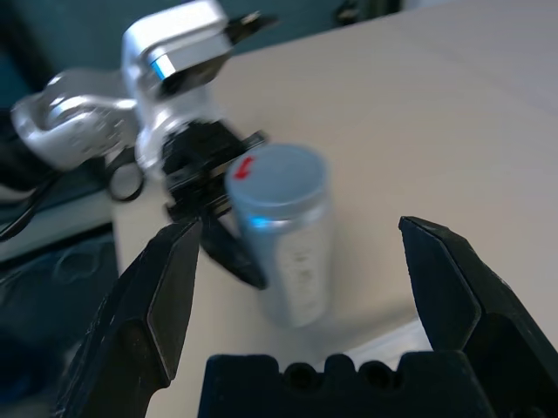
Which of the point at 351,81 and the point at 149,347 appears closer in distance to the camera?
the point at 149,347

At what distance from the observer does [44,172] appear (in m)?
0.270

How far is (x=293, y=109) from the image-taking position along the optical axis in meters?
0.566

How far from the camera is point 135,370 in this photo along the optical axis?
7.9cm

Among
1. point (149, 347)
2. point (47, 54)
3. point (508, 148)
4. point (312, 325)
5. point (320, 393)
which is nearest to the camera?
point (320, 393)

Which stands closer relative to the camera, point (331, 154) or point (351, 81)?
point (331, 154)

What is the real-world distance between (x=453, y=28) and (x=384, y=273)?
26.51 inches

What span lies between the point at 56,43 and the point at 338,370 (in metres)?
1.325

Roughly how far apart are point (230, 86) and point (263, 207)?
0.541m

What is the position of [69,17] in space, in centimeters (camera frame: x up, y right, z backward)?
(57.8, -62.1, -103.6)

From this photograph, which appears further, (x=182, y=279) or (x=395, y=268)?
(x=395, y=268)

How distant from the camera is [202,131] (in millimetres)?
219

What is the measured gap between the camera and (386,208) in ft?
1.307

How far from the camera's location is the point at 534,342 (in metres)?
0.068

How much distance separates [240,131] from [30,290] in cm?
94.9

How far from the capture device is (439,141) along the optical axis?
0.476 meters

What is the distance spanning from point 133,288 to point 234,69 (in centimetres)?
67.4

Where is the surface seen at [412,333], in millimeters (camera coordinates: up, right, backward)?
(-107, 119, -293)

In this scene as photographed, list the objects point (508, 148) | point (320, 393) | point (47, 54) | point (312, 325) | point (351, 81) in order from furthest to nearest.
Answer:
1. point (47, 54)
2. point (351, 81)
3. point (508, 148)
4. point (312, 325)
5. point (320, 393)

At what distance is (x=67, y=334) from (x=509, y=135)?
1129mm

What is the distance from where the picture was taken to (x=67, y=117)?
245 mm

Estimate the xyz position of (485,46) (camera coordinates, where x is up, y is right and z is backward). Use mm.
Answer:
(317, 413, -668)

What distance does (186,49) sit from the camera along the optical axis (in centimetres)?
18.5
